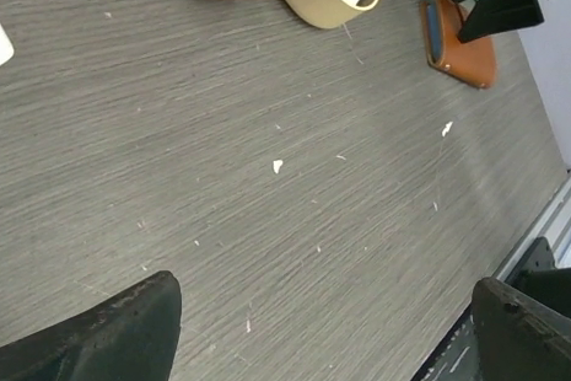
hand lined up w/ the beige tray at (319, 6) to within 4 centimetres? True or false?
false
At what distance from the camera does the beige tray appear?
It's 37.2 centimetres away.
